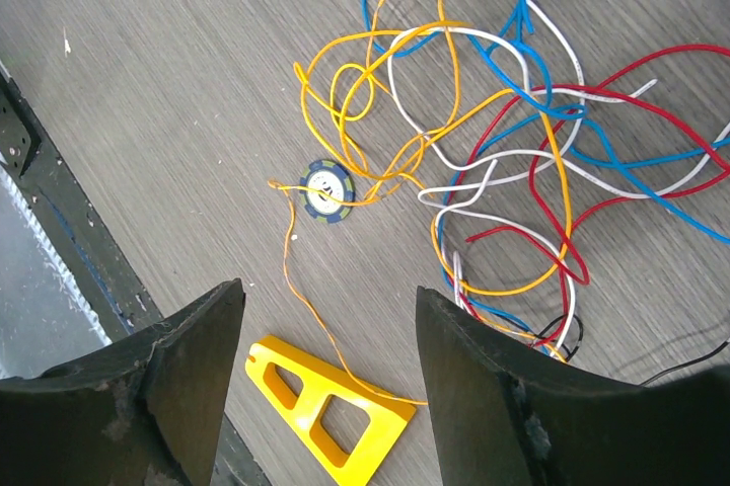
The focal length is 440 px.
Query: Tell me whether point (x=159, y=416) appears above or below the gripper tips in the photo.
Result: below
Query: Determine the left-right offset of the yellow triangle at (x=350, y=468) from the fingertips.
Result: right by 0.013 m
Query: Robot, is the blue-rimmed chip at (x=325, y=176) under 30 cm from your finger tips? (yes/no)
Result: yes
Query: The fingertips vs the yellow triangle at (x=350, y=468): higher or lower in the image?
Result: higher
